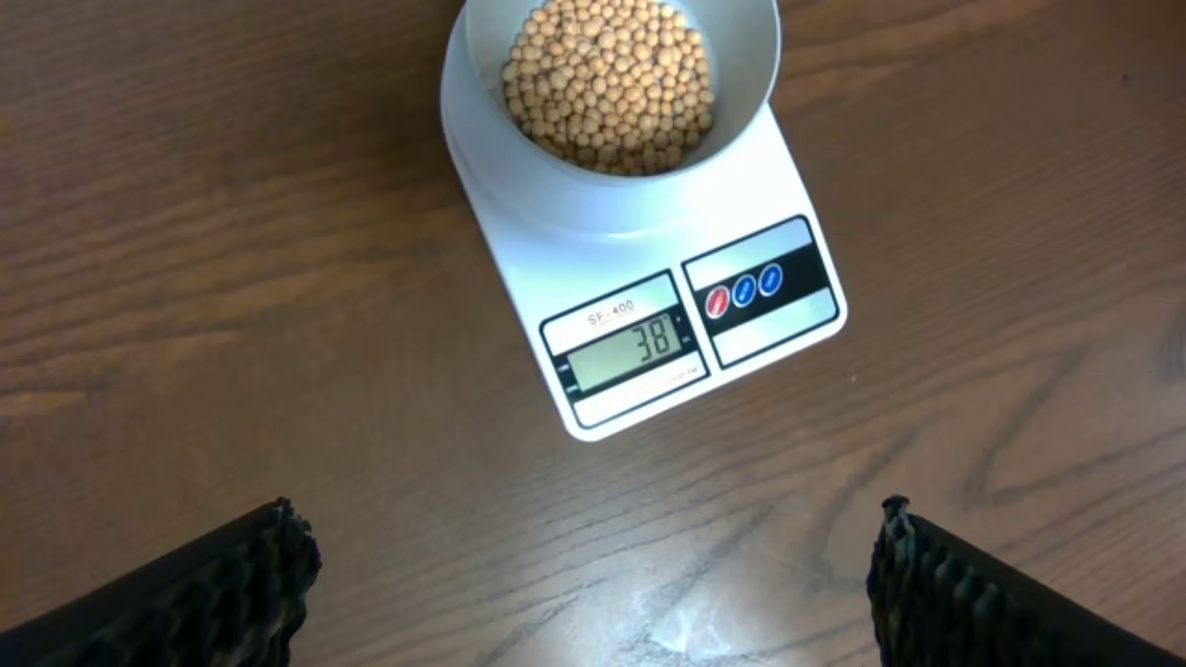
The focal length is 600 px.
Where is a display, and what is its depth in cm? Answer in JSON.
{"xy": [640, 343], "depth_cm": 28.5}
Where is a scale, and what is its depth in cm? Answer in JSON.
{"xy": [669, 271], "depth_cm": 28.5}
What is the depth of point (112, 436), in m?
0.274
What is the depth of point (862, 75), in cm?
32.6
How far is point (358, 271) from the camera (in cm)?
29.1
